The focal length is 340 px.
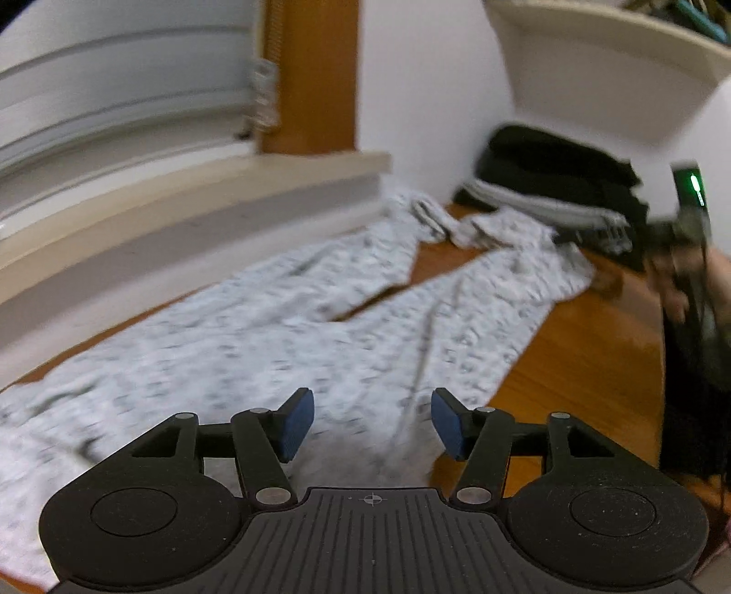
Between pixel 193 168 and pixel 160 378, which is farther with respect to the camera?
pixel 193 168

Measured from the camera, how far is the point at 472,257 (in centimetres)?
41.1

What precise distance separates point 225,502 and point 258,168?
316 millimetres

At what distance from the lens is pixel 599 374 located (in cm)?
24.4

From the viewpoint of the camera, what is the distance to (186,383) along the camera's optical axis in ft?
0.64

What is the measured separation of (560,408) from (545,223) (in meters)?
0.41

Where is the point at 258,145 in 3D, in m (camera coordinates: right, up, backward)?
(-0.146, 0.210, -0.383)

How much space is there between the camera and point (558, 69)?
1.978ft

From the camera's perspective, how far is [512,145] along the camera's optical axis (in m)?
0.56

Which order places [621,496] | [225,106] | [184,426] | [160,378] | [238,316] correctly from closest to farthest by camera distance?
[621,496] < [184,426] < [160,378] < [238,316] < [225,106]

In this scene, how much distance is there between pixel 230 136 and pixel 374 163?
186 mm

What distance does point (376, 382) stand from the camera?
218 millimetres

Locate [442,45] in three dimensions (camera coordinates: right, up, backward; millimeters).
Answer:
(113, 435, -433)

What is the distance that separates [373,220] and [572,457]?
454mm

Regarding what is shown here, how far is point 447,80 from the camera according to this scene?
477mm

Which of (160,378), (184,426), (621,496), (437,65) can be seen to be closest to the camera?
(621,496)

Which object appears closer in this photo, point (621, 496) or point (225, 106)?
point (621, 496)

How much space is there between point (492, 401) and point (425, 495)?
0.566ft

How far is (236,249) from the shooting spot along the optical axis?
340mm

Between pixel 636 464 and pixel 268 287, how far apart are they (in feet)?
0.99

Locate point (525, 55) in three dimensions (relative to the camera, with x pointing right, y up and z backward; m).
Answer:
(0.388, 0.653, -0.632)

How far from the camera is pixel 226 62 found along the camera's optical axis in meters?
0.29

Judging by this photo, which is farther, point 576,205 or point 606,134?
point 606,134
